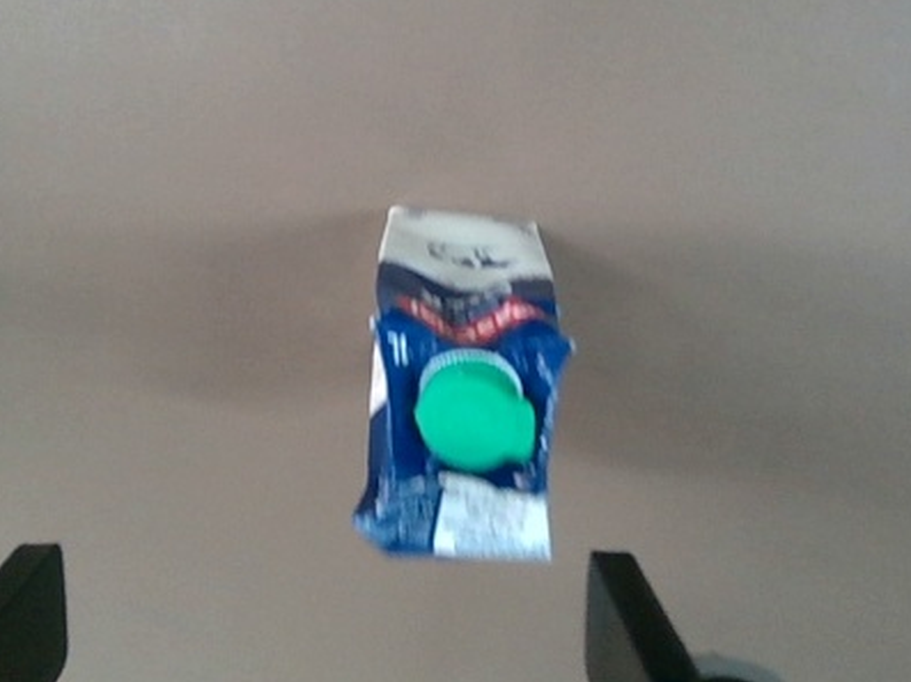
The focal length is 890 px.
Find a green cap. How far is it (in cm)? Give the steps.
Location: (476, 419)
Edges: (475, 350), (475, 471)
Size in the image = 471 - 350 = 121 px
Actual size ~ 3.7 cm
Depth = focal length * actual size / size in the image = 890 * 3.7 / 121 = 27.2 cm
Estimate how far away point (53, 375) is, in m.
0.48
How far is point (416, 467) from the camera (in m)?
0.28
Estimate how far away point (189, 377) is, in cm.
48.0
